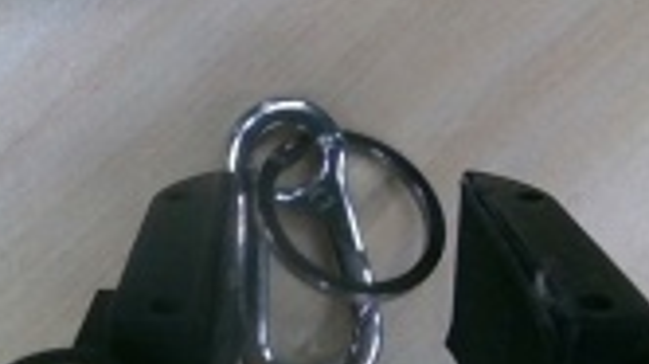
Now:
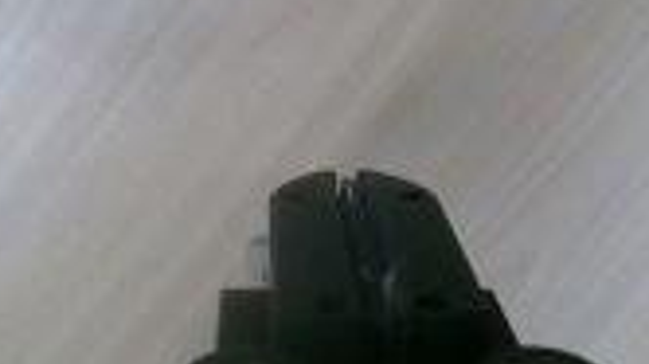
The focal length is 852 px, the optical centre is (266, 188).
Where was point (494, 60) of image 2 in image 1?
hidden
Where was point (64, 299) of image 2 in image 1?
out of view
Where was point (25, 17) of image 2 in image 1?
out of view
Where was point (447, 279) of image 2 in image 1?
on the gripper
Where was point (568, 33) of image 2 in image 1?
out of view
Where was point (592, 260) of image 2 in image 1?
out of view
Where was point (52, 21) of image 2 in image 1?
out of view
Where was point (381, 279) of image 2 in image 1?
on the gripper
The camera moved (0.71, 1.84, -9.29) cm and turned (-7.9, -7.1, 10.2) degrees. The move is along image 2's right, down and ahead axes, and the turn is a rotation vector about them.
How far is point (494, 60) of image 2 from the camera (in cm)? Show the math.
In image 1: hidden, so can't triangulate
Estimated depth ≈ 23.2 cm
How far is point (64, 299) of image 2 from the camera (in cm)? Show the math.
In image 1: out of view, so can't triangulate
Estimated depth ≈ 23.6 cm
